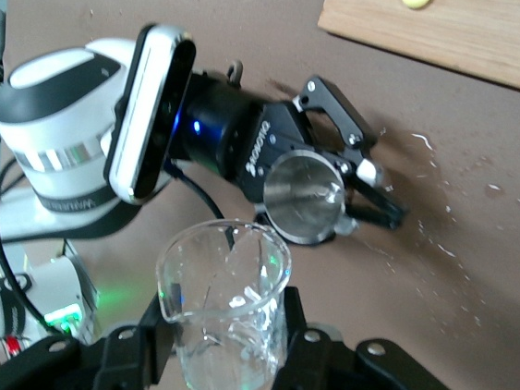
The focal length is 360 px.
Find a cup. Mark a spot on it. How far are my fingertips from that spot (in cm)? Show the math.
Where the fingertips would meet: at (230, 305), depth: about 16.4 cm
Cup: at (224, 271), depth: about 15.8 cm
Ahead = object depth - fingertip depth = 15.8 - 16.4 = -0.6 cm
Right of the fingertips: about -0.2 cm
Down from the fingertips: about -1.7 cm
Total distance = sqrt(ahead^2 + right^2 + down^2) = sqrt((-0.6)^2 + (-0.2)^2 + (-1.7)^2) = 1.8 cm
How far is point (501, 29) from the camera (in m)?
0.230
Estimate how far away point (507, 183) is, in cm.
24.9
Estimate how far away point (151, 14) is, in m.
0.526
